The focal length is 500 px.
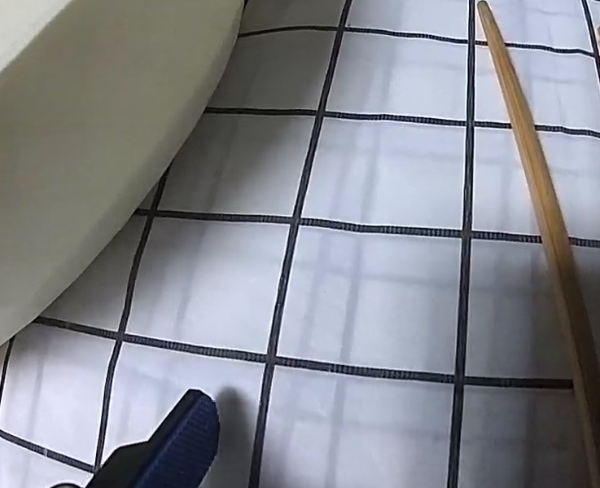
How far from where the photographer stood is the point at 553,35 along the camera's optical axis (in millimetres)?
154

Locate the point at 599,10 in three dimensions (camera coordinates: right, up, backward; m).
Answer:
(0.113, 0.095, -0.156)

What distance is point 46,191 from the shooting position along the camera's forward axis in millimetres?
103

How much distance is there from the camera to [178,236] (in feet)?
0.477

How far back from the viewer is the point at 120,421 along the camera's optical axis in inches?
4.92

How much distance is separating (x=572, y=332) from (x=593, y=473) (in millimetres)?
36

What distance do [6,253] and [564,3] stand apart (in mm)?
204

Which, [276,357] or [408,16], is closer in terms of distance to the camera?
[276,357]

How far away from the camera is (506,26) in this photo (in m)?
0.159

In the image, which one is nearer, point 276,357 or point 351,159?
point 276,357

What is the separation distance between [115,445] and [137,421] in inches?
0.40

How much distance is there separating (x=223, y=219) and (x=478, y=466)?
0.095m

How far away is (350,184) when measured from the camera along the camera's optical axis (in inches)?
5.56

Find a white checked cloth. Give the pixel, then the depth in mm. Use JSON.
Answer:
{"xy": [387, 166], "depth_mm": 142}

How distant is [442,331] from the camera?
4.65 inches

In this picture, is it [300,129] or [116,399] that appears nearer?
[116,399]

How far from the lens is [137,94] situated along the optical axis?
0.372ft

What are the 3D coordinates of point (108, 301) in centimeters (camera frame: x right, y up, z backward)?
(-5.8, -1.6, -14.2)
